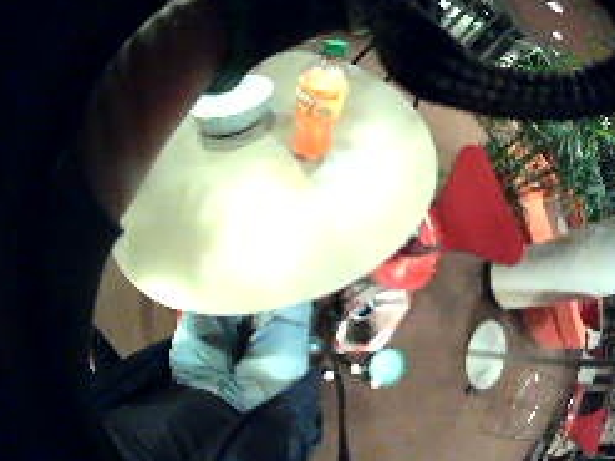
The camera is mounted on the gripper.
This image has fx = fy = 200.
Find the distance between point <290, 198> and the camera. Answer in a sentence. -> The depth of point <290, 198> is 370 mm.
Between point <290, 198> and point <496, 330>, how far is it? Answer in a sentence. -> From point <496, 330> to point <290, 198> it is 1375 mm.
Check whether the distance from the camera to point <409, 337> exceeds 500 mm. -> yep
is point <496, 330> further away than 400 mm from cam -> yep
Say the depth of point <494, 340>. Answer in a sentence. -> Point <494, 340> lies at roughly 735 mm from the camera.
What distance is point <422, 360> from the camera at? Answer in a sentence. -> In camera coordinates, point <422, 360> has a depth of 796 mm.
